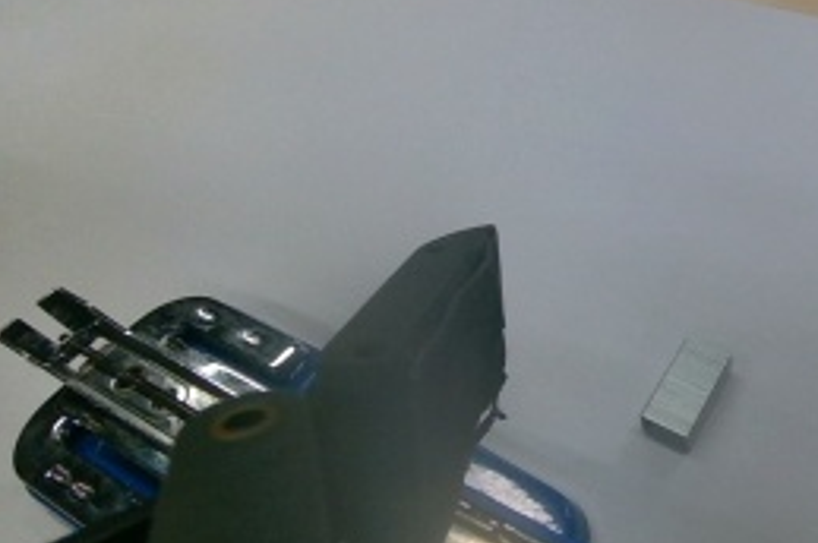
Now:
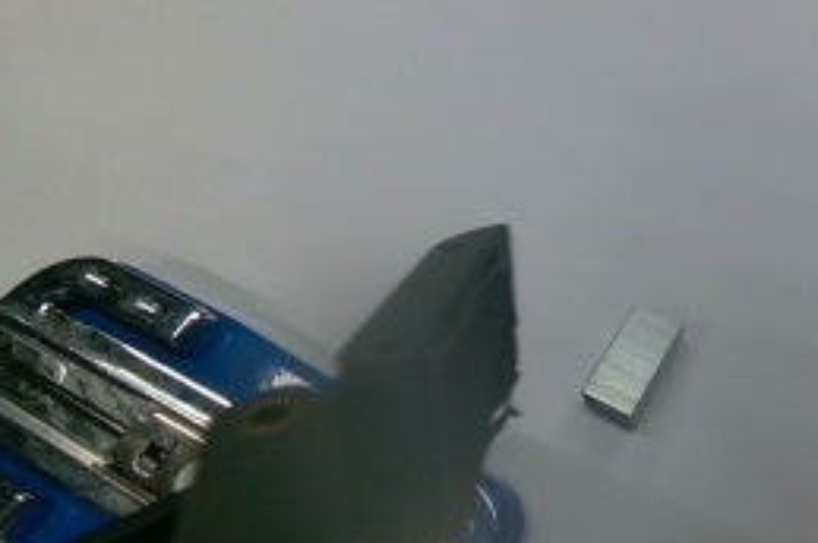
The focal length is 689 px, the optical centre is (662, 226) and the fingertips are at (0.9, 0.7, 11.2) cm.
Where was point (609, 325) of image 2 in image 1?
[664, 355]
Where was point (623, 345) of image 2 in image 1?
[678, 374]
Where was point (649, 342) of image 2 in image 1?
[700, 371]
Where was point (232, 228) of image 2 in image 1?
[318, 273]
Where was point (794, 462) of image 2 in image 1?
out of view
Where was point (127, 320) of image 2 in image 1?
[233, 350]
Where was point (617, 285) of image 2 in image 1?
[669, 321]
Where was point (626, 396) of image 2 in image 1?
[682, 419]
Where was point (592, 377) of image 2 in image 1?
[649, 403]
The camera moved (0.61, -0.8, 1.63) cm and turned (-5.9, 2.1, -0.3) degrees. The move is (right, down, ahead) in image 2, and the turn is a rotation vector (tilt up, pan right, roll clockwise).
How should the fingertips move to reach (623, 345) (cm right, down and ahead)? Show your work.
Match in image 1: (678, 374)
Lens distortion: small
With the camera's turn undone = (678, 374) rotated by (5.9, -2.1, 0.3) degrees = (652, 301)
Shift in y = 301 - 345 = -44 px
Pixels from centre = 301 - 226 = 75 px
Depth = (focal length * move down - pixels from centre * move ahead) / shift = (689 * (-0.8) - 75 * 1.63) / (-44) = (-551.2 - 122.25) / (-44) = -673.45 / (-44) = 15.3 cm
Right of the camera = (x - centre x) * depth / focal length = (623 - 662) * 15.3 / 689 = -0.9 cm
Down from the camera = (y - centre y) * depth / focal length = (345 - 226) * 15.3 / 689 = 2.6 cm
From the fingertips = (right, down, depth) - fingertips = (-0.9, 2.6, 15.3) - (0.9, 0.7, 11.2) = (-1.8, 1.9, 4.1) cm
Between the fingers? no
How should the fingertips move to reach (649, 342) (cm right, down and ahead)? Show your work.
Match in image 1: (700, 371)
Lens distortion: small
With the camera's turn undone = (700, 371) rotated by (5.9, -2.1, 0.3) degrees = (674, 298)
Shift in y = 298 - 342 = -44 px
Pixels from centre = 298 - 226 = 72 px
Depth = (focal length * move down - pixels from centre * move ahead) / shift = (689 * (-0.8) - 72 * 1.63) / (-44) = (-551.2 - 117.36) / (-44) = -668.56 / (-44) = 15.2 cm
Right of the camera = (x - centre x) * depth / focal length = (649 - 662) * 15.2 / 689 = -0.3 cm
Down from the camera = (y - centre y) * depth / focal length = (342 - 226) * 15.2 / 689 = 2.6 cm
From the fingertips = (right, down, depth) - fingertips = (-0.3, 2.6, 15.2) - (0.9, 0.7, 11.2) = (-1.2, 1.9, 4.0) cm
Between the fingers? no
